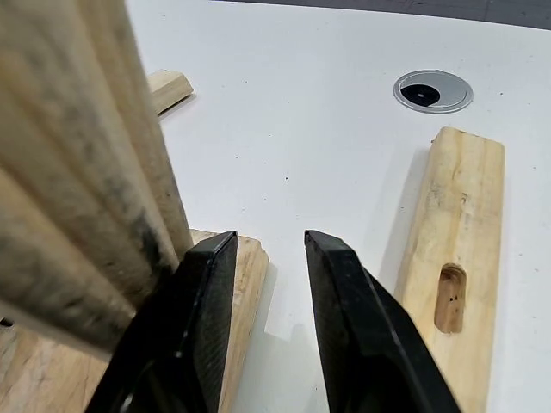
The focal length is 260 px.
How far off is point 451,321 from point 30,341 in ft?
0.634

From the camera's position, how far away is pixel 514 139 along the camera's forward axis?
18.8 cm

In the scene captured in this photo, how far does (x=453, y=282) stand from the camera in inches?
4.97

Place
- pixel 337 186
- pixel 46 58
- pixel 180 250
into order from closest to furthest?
pixel 46 58 → pixel 180 250 → pixel 337 186

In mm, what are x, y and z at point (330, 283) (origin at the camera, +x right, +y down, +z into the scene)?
(15, 16, 67)

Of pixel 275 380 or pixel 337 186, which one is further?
pixel 337 186

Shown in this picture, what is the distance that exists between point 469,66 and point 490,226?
18.9 centimetres

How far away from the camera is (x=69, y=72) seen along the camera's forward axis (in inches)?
1.60

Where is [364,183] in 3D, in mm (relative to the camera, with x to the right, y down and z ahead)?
(64, -27, 183)

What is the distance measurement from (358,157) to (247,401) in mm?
170

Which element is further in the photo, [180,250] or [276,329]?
[276,329]

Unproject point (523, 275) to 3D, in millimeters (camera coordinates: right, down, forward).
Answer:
(132, 28, 137)

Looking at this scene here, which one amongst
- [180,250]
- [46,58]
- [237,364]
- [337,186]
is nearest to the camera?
[46,58]

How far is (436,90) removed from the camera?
0.226 m

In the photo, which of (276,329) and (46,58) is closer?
(46,58)

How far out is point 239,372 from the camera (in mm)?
127

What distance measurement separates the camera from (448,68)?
240 mm

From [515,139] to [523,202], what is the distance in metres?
0.059

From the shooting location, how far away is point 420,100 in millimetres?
222

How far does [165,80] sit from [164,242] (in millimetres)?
233

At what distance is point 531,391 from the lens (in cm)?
11.1

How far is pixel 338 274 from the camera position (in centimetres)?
6.7
